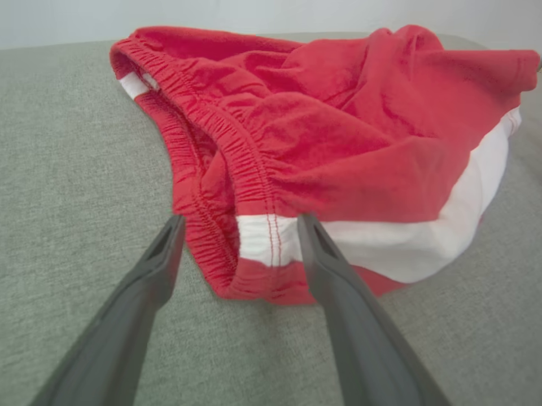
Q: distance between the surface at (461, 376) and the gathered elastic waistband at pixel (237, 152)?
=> They're about 156 millimetres apart.
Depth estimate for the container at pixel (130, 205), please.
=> I can't find the container in this picture.
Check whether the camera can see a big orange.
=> nope
